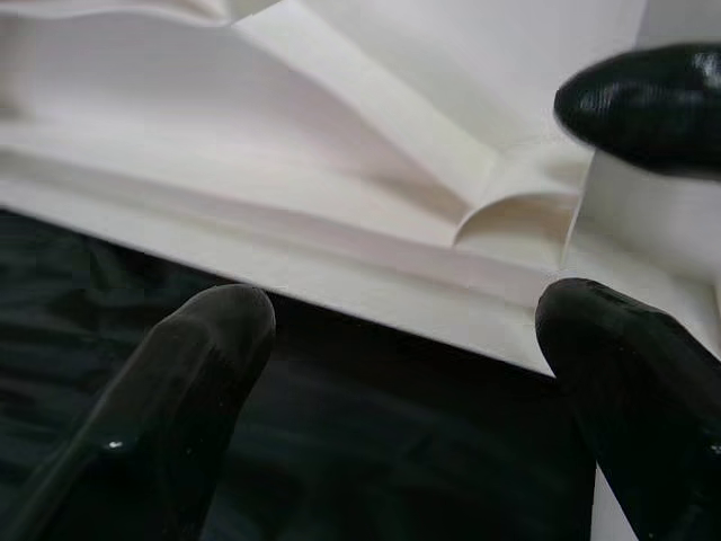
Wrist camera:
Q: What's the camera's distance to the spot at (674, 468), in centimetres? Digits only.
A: 6.0
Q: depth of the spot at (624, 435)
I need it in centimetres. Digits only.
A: 7.0
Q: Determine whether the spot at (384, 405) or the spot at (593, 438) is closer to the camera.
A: spot at (593, 438)
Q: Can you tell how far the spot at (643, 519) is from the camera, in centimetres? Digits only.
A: 6.6
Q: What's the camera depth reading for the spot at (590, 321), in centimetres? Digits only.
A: 8.0
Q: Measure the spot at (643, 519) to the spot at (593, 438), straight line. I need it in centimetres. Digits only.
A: 1.4
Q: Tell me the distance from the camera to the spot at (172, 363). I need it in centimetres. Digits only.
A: 6.3
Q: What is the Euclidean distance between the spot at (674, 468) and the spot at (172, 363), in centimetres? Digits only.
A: 6.8
